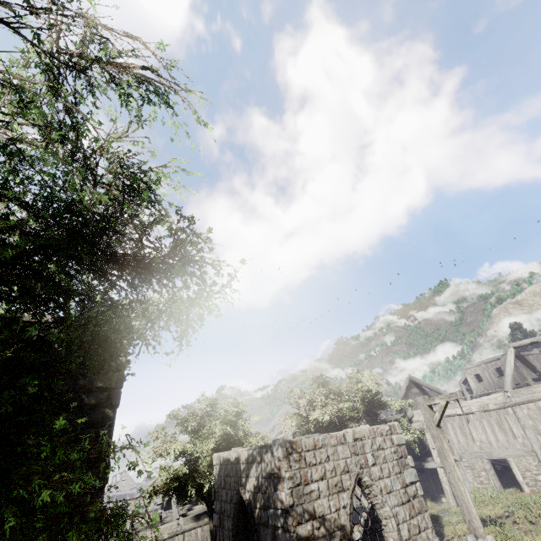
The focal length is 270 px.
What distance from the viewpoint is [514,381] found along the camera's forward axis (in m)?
28.1

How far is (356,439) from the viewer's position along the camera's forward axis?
33.1 ft

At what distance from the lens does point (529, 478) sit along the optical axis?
1520cm

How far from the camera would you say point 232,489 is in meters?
10.6

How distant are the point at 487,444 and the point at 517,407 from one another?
311cm

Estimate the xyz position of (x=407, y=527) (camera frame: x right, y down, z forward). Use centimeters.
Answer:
(469, 876, 923)

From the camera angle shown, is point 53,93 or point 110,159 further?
point 110,159

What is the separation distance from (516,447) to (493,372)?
56.4 ft

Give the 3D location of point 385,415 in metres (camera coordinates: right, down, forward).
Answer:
(25.26, 31.97, 59.66)

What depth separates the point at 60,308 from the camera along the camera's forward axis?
3615mm

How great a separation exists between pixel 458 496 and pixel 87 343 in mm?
10735

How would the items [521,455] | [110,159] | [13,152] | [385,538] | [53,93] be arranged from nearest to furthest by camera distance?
1. [13,152]
2. [53,93]
3. [110,159]
4. [385,538]
5. [521,455]

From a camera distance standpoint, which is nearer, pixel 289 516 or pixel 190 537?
pixel 289 516

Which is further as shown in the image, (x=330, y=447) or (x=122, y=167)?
(x=330, y=447)

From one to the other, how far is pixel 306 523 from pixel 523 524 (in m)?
9.31

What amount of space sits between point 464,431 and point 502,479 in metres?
4.43

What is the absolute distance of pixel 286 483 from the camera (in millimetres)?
8078

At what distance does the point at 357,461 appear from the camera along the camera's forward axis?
9602 millimetres

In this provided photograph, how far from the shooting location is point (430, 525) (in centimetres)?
970

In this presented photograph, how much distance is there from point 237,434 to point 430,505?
49.1ft

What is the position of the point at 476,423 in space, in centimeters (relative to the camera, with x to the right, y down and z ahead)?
(1360, 1008, 1788)

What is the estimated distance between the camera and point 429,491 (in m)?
19.4

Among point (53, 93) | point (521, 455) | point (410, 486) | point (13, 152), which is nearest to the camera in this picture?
point (13, 152)
